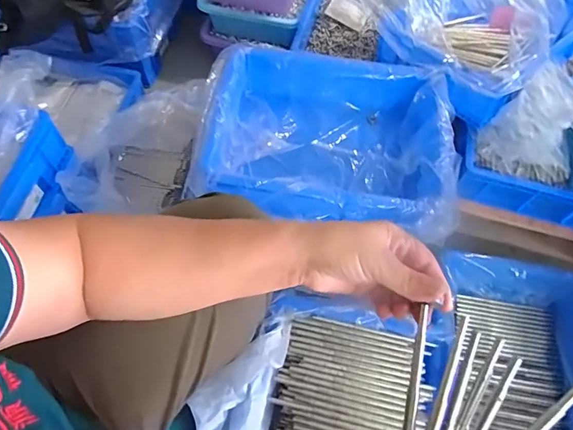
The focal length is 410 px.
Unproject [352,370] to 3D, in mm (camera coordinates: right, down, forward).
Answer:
(106, 252, 657)

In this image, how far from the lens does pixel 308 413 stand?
63.1cm

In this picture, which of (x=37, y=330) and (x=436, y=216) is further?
(x=436, y=216)

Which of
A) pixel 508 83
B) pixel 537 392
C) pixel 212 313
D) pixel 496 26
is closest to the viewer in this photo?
pixel 212 313

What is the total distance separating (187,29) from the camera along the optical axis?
1209 millimetres

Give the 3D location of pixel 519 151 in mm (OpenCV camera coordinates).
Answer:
(464, -126, 807)

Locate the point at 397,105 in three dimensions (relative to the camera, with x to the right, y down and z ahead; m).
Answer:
(0.227, -0.223, 0.827)

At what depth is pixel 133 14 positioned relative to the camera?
100.1 cm

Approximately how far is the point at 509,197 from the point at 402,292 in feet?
2.264

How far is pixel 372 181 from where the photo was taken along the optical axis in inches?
31.18

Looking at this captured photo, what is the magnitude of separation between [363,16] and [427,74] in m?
0.433

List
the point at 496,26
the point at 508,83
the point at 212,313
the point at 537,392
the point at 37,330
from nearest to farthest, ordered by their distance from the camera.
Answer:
1. the point at 37,330
2. the point at 212,313
3. the point at 508,83
4. the point at 537,392
5. the point at 496,26

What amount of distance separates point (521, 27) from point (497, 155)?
25.6cm

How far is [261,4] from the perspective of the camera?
1032mm

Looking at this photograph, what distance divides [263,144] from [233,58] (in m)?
0.171

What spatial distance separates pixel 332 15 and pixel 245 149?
550mm

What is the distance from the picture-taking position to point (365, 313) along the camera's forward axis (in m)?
0.681

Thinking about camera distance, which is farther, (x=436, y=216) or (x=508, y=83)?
(x=508, y=83)

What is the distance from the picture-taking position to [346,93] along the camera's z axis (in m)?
0.852

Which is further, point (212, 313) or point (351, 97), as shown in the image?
point (351, 97)

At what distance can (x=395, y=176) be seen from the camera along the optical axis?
79.9cm

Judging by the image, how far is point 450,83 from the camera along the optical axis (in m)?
0.798

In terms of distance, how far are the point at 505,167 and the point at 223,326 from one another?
0.676 metres
